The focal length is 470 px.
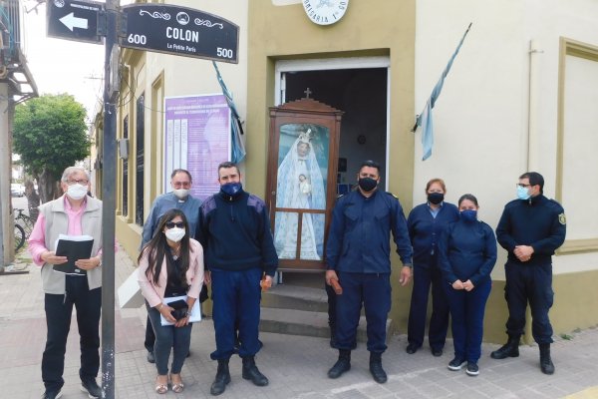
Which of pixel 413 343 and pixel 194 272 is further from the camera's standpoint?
pixel 413 343

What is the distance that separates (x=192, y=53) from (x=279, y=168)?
7.14 ft

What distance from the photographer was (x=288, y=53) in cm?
577

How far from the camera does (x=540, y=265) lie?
4.54 metres

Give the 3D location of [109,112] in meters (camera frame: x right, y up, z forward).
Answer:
(-1.26, 0.58, 3.09)

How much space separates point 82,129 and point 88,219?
18.3 m

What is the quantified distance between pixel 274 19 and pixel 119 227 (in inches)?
389

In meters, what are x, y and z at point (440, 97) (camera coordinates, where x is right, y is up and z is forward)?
(1.61, 1.17, 5.32)

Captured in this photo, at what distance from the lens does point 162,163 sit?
6809 mm

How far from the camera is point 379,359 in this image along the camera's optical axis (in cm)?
430

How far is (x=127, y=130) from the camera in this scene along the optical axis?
11984 mm

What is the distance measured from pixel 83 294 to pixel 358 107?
23.1 ft

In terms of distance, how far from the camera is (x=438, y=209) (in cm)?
488

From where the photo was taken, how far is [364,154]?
946 centimetres

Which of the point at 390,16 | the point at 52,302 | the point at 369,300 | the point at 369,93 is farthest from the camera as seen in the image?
the point at 369,93

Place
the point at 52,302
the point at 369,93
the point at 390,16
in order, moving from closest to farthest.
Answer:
1. the point at 52,302
2. the point at 390,16
3. the point at 369,93

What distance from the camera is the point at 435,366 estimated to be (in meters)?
4.59

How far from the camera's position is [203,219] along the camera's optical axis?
13.6 ft

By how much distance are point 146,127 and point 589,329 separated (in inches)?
307

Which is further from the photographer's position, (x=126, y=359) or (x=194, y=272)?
(x=126, y=359)

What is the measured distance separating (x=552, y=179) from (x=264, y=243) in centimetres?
350

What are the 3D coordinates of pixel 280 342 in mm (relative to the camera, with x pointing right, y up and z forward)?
(-206, -1594, 5203)

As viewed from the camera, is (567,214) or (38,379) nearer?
(38,379)
